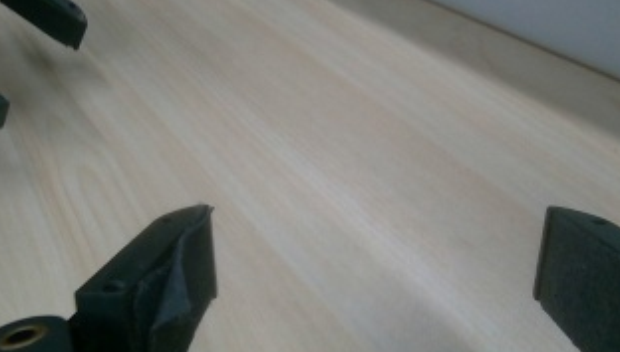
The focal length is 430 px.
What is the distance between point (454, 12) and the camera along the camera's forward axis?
0.231 m

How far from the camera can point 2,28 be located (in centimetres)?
30.2

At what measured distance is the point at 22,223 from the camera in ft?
0.663

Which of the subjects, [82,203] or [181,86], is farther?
[181,86]

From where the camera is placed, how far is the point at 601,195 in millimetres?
156

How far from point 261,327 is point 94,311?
0.318ft

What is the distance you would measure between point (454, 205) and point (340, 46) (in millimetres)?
111

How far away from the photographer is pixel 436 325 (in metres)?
0.142

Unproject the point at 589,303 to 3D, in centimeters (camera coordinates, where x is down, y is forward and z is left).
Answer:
(2.4, 7.5, -5.2)

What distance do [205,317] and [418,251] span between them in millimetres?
83

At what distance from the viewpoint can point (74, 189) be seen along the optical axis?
20.8 centimetres

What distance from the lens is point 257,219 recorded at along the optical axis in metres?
0.180

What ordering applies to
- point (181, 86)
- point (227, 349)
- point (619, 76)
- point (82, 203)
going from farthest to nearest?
point (181, 86) → point (82, 203) → point (619, 76) → point (227, 349)

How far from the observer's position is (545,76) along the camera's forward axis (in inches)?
7.62

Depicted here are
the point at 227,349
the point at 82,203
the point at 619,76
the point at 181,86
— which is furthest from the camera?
the point at 181,86

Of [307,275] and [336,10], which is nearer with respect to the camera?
[307,275]

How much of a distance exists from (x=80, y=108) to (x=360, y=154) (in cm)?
15.7

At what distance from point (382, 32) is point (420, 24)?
0.80 inches

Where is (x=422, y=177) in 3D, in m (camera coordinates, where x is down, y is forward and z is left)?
(0.001, 0.176, -0.046)

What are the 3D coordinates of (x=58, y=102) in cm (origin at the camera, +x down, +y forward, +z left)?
(-4.0, 24.8, 13.8)

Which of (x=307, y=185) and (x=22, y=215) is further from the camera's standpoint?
(x=22, y=215)

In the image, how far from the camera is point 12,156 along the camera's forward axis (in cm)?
22.9
